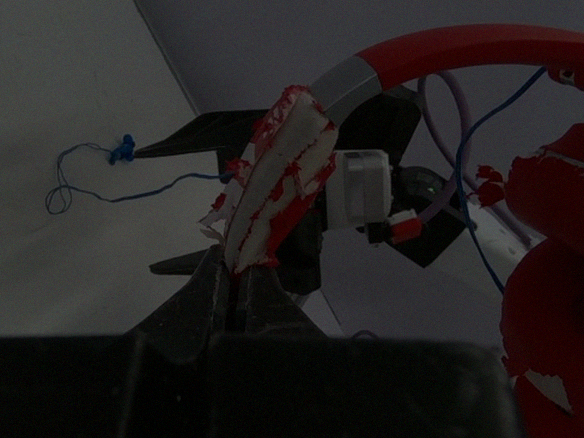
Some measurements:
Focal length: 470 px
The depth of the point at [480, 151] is 0.699m.
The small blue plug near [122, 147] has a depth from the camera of 0.567m.
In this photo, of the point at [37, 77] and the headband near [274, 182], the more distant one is the point at [37, 77].
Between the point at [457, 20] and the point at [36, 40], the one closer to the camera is the point at [36, 40].
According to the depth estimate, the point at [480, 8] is 0.633m from the camera.
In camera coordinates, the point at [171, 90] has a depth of 0.713m.
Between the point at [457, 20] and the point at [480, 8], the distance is 0.030m.
